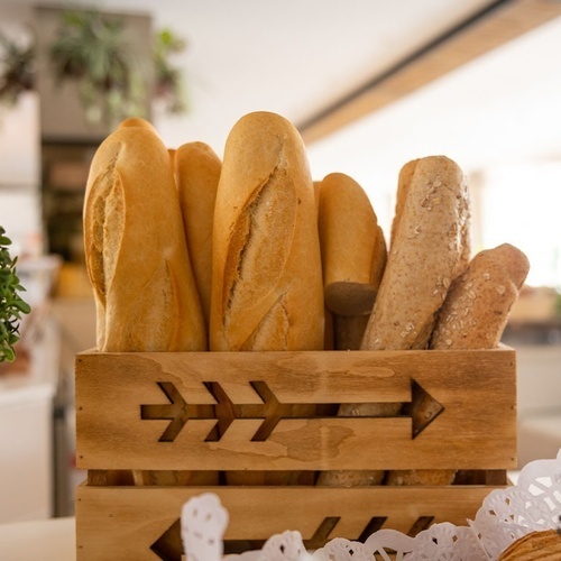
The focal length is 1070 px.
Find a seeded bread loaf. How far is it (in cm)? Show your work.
Pixel: (472, 327)
Endpoints: (407, 484), (504, 244)
Size in pixels = sqrt((504 - 407)**2 + (484 - 244)**2) = 259 px
True size ~ 18.0 cm
Depth = focal length * true size / size in pixels = 1070 * 18.0 / 259 = 74.4 cm
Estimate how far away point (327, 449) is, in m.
0.72
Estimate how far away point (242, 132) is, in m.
0.76
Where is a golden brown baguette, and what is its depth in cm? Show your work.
Pixel: (267, 254)
Endpoints: (264, 112), (270, 483)
Size in pixels = sqrt((270 - 264)**2 + (483 - 112)**2) = 371 px
True size ~ 26.2 cm
Depth = focal length * true size / size in pixels = 1070 * 26.2 / 371 = 75.6 cm
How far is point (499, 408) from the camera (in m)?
0.72
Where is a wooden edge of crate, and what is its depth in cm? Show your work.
Pixel: (295, 378)
Endpoints: (76, 412), (514, 408)
Size in pixels = sqrt((514 - 76)**2 + (412 - 408)**2) = 438 px
True size ~ 29.4 cm
Depth = focal length * true size / size in pixels = 1070 * 29.4 / 438 = 71.8 cm
